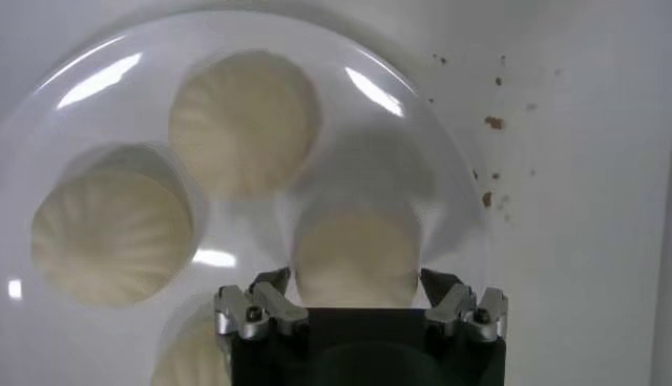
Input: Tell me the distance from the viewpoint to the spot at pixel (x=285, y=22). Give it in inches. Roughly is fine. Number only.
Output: 8
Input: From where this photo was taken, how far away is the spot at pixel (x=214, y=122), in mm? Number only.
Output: 210
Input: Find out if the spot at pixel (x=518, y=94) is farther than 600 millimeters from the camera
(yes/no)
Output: no
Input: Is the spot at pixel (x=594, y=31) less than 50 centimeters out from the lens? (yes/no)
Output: yes
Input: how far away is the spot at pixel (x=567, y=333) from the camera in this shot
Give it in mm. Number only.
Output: 269
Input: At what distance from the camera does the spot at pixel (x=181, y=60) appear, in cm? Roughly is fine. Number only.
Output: 21
